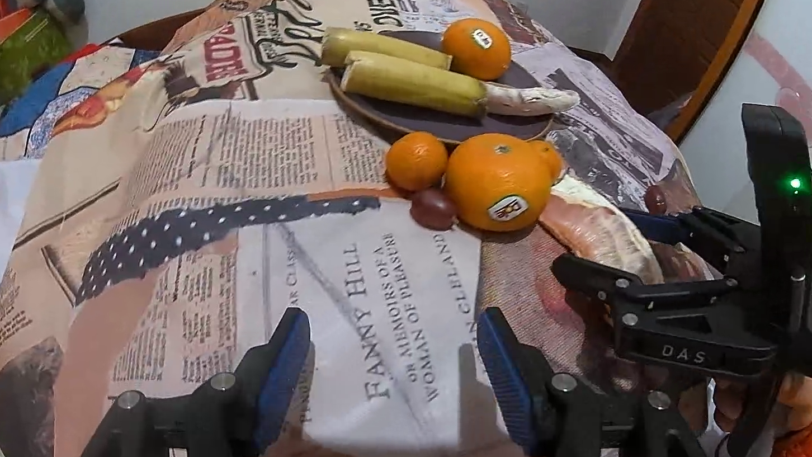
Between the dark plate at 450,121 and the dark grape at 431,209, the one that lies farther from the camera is the dark plate.
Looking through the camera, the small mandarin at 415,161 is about 0.19m away.
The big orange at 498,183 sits 0.17m from the camera.
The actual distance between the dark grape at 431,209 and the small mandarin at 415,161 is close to 0.03m.
